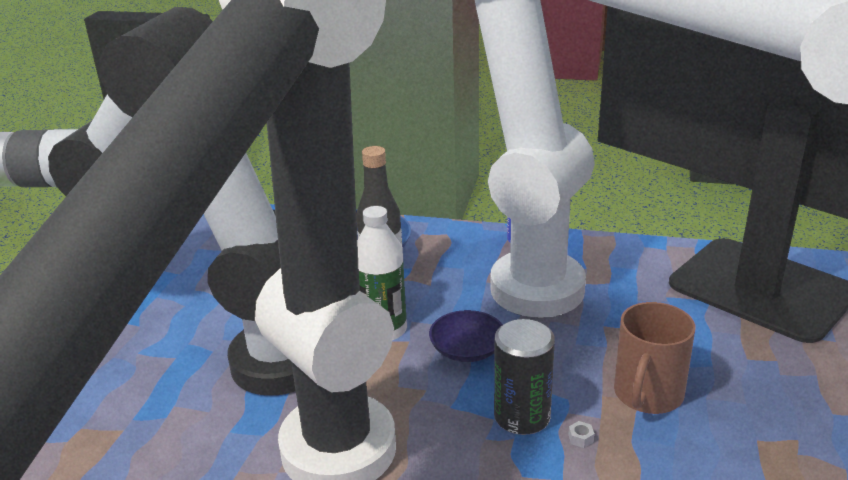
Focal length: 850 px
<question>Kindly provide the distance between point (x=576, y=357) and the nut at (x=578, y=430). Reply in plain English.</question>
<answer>Somewhere around 5.5in.</answer>
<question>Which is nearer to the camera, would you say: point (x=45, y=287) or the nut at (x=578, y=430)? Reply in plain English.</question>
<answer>Looks like point (x=45, y=287).</answer>
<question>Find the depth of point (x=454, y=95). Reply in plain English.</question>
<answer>The depth is 97.8in.</answer>
